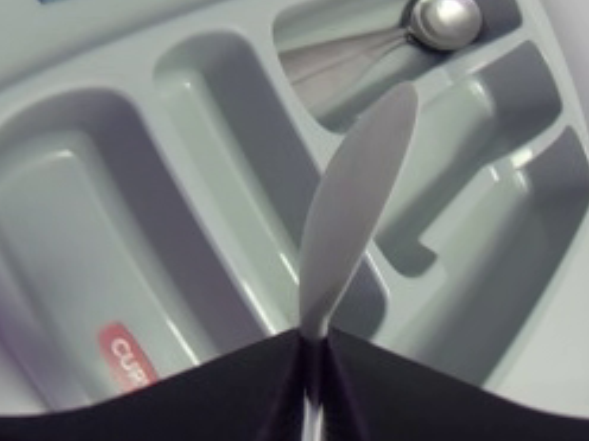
What depth would a depth sensor at the camera report for the spot at 264,32? Reply in plain English.
Answer: It's 19.0 centimeters away.
Distance of the spot at 43,32 from the lens? Reply in plain English.
Answer: 18.0 centimeters.
How much distance lies between the spot at 509,190 and the spot at 469,15, point to point? Reply in plain English.
Answer: Roughly 12.4 centimeters.
What's the distance to the spot at 583,328 from the camera position? Reply in plain English.
Answer: Somewhere near 41.8 centimeters.
At what distance from the camera does the spot at 314,157 appear? Reply in plain English.
Answer: Maybe 19.5 centimeters.
Could you estimate how far the spot at 469,15 is from the camera? Reply in plain English.
Answer: Close to 33.6 centimeters.
